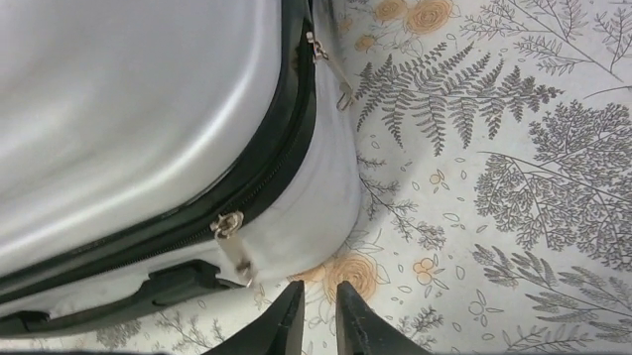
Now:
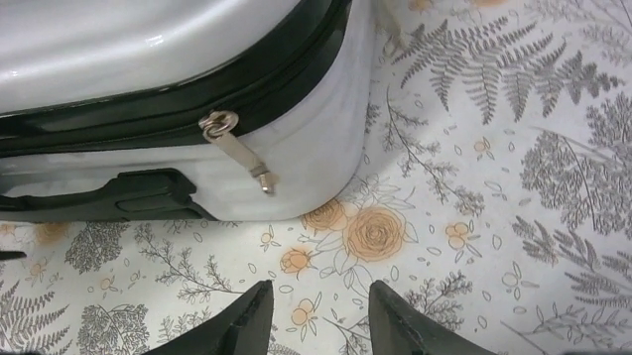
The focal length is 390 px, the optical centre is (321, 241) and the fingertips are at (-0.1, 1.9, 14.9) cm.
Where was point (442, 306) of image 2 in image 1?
[419, 342]
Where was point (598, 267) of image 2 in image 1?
[556, 284]
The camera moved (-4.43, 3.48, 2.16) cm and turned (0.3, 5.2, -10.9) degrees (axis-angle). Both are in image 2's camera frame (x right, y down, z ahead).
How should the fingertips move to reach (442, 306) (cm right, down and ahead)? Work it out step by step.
In image 1: (419, 342)
Lens distortion: small
Without the rotation = (419, 342) rotated by (-0.3, -5.2, 10.9) degrees = (362, 356)
Shift in x = 362 - 442 = -80 px
Pixels from centre = 362 - 321 = 41 px
Depth = (focal length × move right - pixels from centre × move ahead) / shift = (390 × (-4.43) - 41 × 2.16) / (-80) = (-1727.7 - 88.56) / (-80) = -1816.26 / (-80) = 22.7 cm
Right of the camera = (x - centre x) × depth / focal length = (442 - 321) × 22.7 / 390 = 7.0 cm
Down from the camera = (y - centre y) × depth / focal length = (306 - 241) × 22.7 / 390 = 3.8 cm
Offset = (right, down, depth) - fingertips = (7.0, 3.8, 22.7) - (-0.1, 1.9, 14.9) = (7.1, 1.9, 7.8) cm
Would closing now pinch that exact spot? no
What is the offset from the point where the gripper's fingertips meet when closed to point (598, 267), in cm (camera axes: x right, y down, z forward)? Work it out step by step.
In image 1: (556, 284)
Lens distortion: small
Without the rotation = (556, 284) rotated by (-0.3, -5.2, 10.9) degrees = (499, 322)
Shift in x = 499 - 598 = -99 px
Pixels from centre = 499 - 321 = 178 px
Depth = (focal length × move right - pixels from centre × move ahead) / shift = (390 × (-4.43) - 178 × 2.16) / (-99) = (-1727.7 - 384.48) / (-99) = -2112.18 / (-99) = 21.3 cm
Right of the camera ≈ 15.4 cm
Down from the camera ≈ 1.4 cm
Offset = (right, down, depth) - fingertips = (15.4, 1.4, 21.3) - (-0.1, 1.9, 14.9) = (15.5, -0.5, 6.4) cm
Would closing now pinch that exact spot? no
